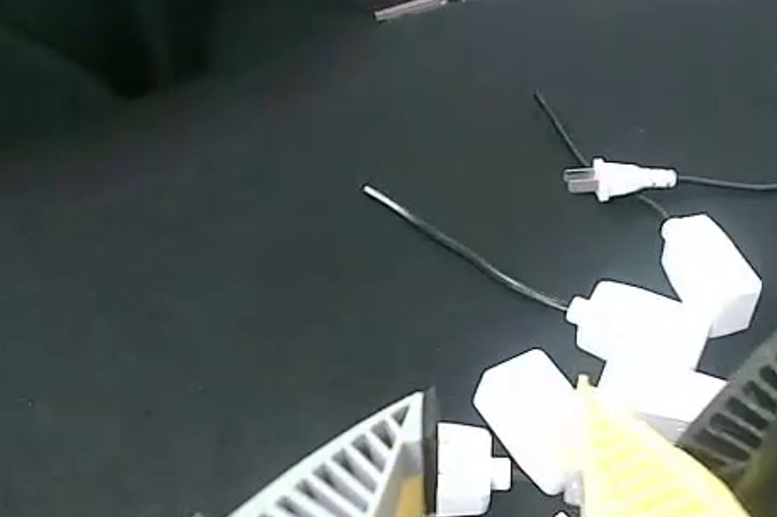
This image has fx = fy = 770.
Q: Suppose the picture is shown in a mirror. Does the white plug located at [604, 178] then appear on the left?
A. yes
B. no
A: A
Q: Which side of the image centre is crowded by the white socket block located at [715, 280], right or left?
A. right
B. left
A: A
